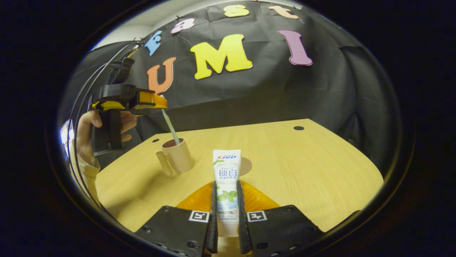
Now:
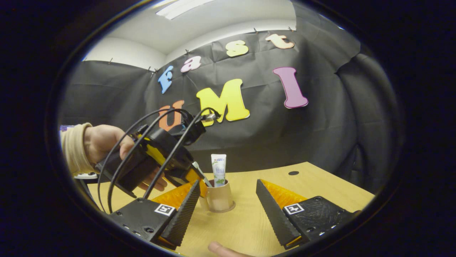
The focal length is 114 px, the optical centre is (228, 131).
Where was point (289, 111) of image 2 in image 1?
[294, 67]
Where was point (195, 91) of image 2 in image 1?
[189, 47]
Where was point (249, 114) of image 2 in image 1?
[252, 65]
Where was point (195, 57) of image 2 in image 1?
[187, 20]
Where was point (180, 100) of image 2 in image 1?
[171, 58]
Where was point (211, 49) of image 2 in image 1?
[206, 12]
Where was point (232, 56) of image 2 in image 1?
[231, 16]
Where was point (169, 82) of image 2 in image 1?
[158, 44]
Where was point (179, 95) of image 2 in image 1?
[169, 53]
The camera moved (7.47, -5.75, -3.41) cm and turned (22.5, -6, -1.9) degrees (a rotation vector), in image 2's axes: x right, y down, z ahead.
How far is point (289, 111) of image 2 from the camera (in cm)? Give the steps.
Same point in image 1: (294, 67)
Lens distortion: too large to triangulate
Depth ≈ 52.6 cm
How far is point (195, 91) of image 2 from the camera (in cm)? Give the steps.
Same point in image 1: (189, 47)
Lens distortion: too large to triangulate
Depth ≈ 82.6 cm
